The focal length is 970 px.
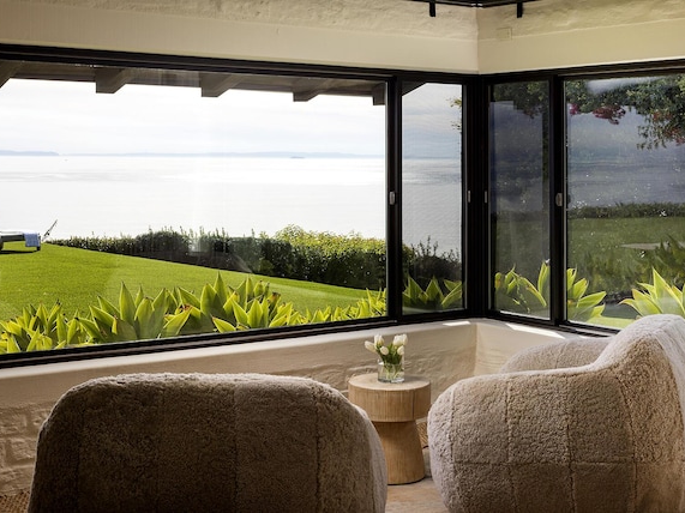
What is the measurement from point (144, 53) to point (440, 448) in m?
2.74

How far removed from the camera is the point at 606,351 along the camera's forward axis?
4.26 m

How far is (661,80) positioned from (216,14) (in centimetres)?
260

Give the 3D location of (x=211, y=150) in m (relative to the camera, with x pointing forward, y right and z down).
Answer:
(5.74, -0.77, -0.63)

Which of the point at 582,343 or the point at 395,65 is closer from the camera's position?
the point at 582,343

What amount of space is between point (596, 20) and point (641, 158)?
89 centimetres

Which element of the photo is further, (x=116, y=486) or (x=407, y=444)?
(x=407, y=444)

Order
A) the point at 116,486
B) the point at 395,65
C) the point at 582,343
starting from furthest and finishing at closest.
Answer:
the point at 395,65
the point at 582,343
the point at 116,486

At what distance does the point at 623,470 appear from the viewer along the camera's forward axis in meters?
3.89

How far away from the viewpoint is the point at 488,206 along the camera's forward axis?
676 centimetres

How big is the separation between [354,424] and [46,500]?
2.73 ft

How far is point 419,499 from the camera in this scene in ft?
16.0

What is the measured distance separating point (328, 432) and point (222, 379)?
35 cm

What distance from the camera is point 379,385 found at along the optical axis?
5120 millimetres

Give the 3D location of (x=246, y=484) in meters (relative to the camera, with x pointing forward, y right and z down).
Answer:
(2.52, -0.25, 0.59)

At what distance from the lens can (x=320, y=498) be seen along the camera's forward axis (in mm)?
2563

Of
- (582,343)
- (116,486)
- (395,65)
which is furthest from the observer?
(395,65)

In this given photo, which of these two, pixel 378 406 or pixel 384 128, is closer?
pixel 378 406

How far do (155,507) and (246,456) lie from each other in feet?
0.87

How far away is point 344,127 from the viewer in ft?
20.6

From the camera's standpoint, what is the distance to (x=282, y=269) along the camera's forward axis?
19.9 feet

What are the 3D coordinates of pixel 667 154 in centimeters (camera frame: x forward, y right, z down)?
(563, 189, -60)

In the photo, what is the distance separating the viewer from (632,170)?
19.1 feet
